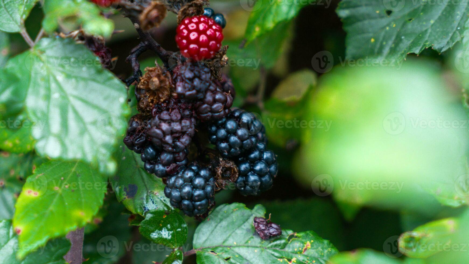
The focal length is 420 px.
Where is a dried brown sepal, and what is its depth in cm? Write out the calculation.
Location: (153, 88)
Opposite edges: (139, 111), (164, 70)
Apparent size = sqrt((164 - 139)**2 + (111 - 70)**2) = 48 px
Real size ~ 1.7 cm
Depth = focal length * real size / apparent size = 420 * 1.7 / 48 = 14.9 cm
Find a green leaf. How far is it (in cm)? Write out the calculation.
Location: (72, 103)
Opposite edges: (37, 44), (114, 171)
Apparent size = sqrt((114 - 37)**2 + (171 - 44)**2) = 149 px
Real size ~ 4.7 cm
Depth = focal length * real size / apparent size = 420 * 4.7 / 149 = 13.2 cm
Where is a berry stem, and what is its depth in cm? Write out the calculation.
Location: (150, 41)
Opposite edges: (128, 16), (168, 60)
Apparent size = sqrt((168 - 128)**2 + (60 - 16)**2) = 59 px
Real size ~ 2.2 cm
Depth = focal length * real size / apparent size = 420 * 2.2 / 59 = 15.7 cm
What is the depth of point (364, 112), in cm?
16.1
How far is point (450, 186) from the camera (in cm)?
17.1
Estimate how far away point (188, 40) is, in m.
0.150
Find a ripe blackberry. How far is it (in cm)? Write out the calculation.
Location: (235, 133)
Opposite edges: (212, 143), (259, 122)
Apparent size = sqrt((259 - 212)**2 + (143 - 122)**2) = 51 px
Real size ~ 1.9 cm
Depth = focal length * real size / apparent size = 420 * 1.9 / 51 = 15.6 cm
